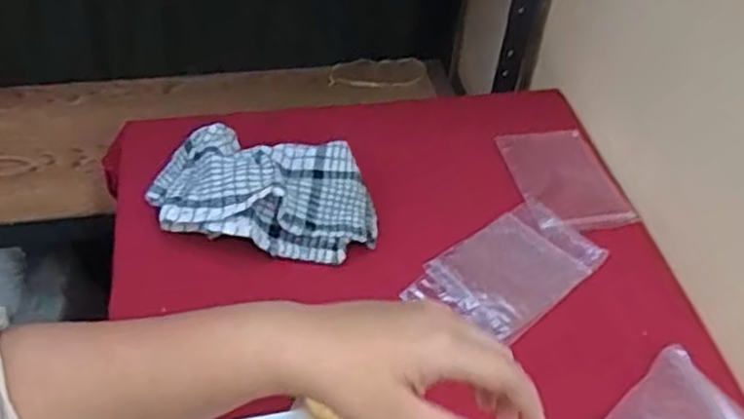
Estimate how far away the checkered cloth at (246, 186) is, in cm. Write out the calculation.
Opposite edges: (144, 195), (378, 228)
Real span ≈ 21.8 cm
Span in the image = √((378 − 144)² + (228 − 195)²) = 236 px
Focal length ≈ 700 px
Depth = focal length × real span / span in the image = 700 × 21.8 / 236 = 64.7 cm
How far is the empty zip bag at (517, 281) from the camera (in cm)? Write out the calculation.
Opposite edges: (401, 298), (607, 251)
Real span ≈ 19.3 cm
Span in the image = √((607 − 401)² + (298 − 251)²) = 211 px
Depth = focal length × real span / span in the image = 700 × 19.3 / 211 = 64.0 cm
